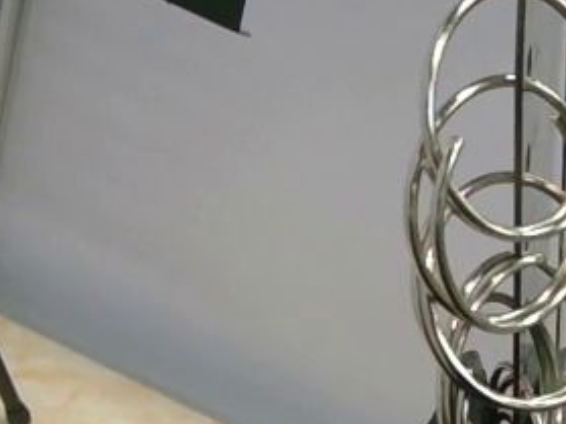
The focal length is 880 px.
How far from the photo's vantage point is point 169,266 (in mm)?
983

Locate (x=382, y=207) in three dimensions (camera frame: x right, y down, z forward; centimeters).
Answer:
(9.7, -0.4, 86.0)

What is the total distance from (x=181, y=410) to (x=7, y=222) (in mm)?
292

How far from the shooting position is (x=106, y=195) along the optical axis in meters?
0.99

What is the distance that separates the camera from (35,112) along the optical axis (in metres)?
1.00

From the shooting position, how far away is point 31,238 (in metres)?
1.05

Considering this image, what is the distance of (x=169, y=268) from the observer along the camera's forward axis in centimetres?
98.3

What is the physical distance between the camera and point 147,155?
95.9 cm

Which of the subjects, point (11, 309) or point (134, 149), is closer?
point (134, 149)

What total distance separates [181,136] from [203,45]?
0.314 feet

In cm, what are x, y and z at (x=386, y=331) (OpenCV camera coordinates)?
(10.4, 12.1, 88.9)

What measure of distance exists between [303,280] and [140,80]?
25.3cm

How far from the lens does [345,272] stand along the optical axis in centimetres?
89.4

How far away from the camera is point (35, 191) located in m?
1.03

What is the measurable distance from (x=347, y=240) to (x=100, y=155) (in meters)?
0.28

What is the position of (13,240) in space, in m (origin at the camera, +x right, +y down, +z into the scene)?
(-0.280, 0.033, 1.058)

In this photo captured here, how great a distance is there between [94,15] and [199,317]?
1.048 feet

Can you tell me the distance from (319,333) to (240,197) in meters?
0.16

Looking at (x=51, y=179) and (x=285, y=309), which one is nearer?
(x=285, y=309)

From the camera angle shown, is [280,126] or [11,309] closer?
[280,126]

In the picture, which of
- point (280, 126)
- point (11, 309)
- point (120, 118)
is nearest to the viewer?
point (280, 126)

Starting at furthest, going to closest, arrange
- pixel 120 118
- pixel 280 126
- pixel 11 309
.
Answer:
pixel 11 309
pixel 120 118
pixel 280 126

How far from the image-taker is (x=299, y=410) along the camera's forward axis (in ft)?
3.13
